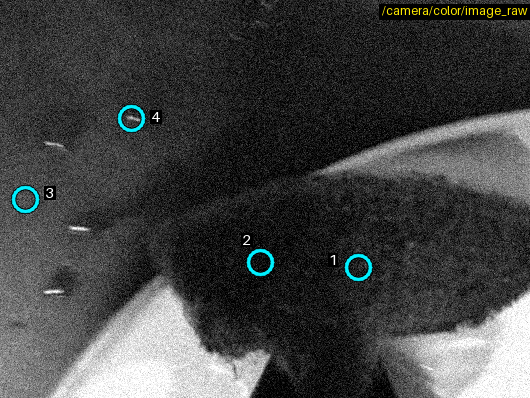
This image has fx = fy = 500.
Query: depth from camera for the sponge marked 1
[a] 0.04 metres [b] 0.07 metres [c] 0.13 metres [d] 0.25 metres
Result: b
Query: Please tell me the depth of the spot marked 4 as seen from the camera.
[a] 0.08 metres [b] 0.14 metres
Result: a
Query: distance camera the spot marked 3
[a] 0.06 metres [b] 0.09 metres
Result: b
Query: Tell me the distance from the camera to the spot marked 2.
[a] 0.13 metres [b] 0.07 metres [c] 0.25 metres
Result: b
